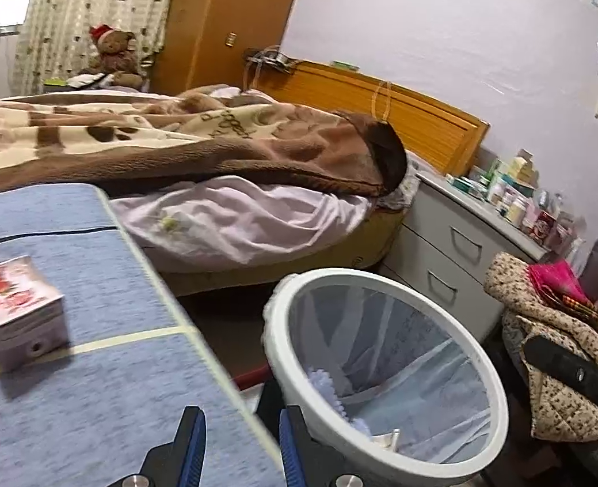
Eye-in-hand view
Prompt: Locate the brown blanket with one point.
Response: x=134, y=139

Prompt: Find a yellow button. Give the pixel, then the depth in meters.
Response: Not in the image.

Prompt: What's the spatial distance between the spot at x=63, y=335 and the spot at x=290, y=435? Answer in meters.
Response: 0.166 m.

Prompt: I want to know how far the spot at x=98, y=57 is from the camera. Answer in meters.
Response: 1.980 m.

